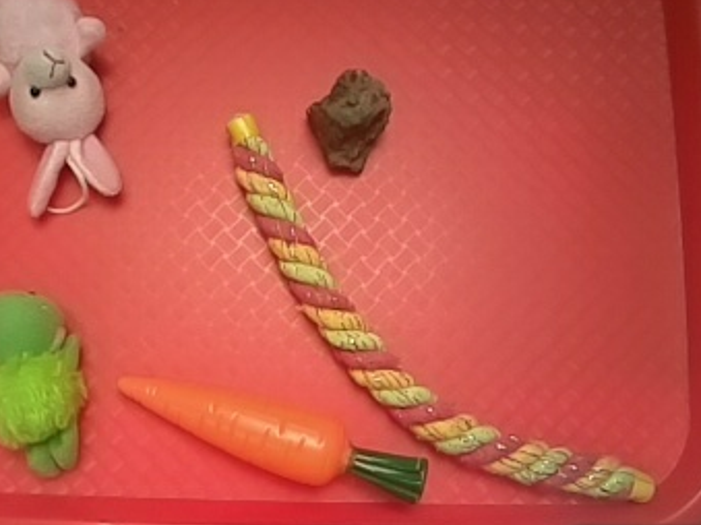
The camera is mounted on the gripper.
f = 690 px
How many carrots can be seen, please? There is one carrot.
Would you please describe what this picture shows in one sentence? A red tray holds a pink plush animal, a fuzzy green toy, an orange toy carrot, a brown rock-like lump and a twisted, multicoloured rope-like item with yellow ends.
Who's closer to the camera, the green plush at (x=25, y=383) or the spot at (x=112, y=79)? Looks like the green plush at (x=25, y=383).
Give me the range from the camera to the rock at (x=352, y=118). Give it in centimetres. Roughly 30.1 centimetres from the viewpoint.
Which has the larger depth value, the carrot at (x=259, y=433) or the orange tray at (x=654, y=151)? The orange tray, I'd say.
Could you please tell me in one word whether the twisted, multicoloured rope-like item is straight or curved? Curved
